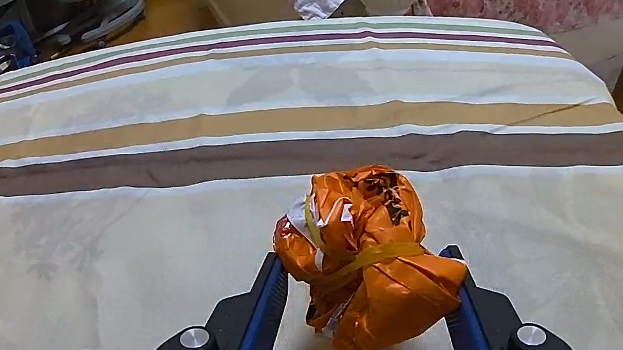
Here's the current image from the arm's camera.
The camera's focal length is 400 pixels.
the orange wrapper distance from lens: 0.103 m
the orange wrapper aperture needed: 0.039 m
